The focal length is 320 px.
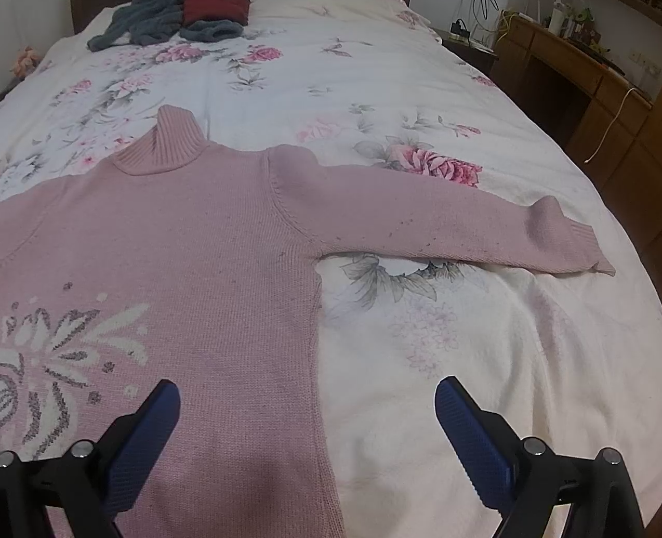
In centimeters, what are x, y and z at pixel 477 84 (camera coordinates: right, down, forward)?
(38.7, -48.0, 66.9)

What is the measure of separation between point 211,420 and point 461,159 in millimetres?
439

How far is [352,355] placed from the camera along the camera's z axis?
246 millimetres

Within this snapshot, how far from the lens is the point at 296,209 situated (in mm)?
338

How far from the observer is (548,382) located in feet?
0.751

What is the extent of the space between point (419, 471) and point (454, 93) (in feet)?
2.245

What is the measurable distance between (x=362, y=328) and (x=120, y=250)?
26.8 centimetres

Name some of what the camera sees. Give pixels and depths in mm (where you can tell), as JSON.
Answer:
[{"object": "wooden desk", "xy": [593, 70]}, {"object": "white floral cover", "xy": [463, 351], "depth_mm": 252}, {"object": "pink knitted turtleneck sweater", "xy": [183, 258], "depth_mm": 299}]

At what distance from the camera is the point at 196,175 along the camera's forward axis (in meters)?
0.375

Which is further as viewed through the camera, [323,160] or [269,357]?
[323,160]

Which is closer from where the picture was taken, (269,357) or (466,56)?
(269,357)

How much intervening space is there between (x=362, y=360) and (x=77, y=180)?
0.465 meters

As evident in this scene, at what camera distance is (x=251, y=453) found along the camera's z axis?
195 mm

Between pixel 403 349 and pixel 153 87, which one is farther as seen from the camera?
pixel 153 87

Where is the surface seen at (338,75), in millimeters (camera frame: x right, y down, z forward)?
(21, -395, 567)

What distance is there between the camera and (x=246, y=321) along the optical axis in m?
0.259

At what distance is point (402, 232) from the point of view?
321mm

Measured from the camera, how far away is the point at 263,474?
0.186 metres
